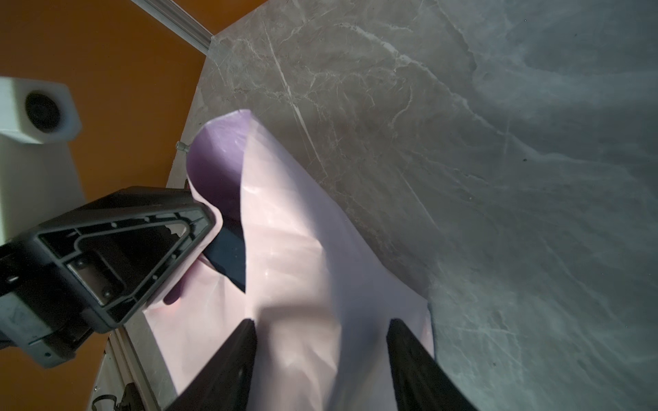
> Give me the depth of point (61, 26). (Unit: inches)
Approximately 17.9 in
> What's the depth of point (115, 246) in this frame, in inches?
Approximately 5.5 in
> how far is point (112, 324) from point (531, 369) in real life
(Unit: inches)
Approximately 9.6 in
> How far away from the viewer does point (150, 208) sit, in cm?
Approximately 13.6 cm
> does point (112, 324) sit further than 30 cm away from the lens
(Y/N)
N
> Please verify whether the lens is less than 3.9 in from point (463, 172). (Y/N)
N
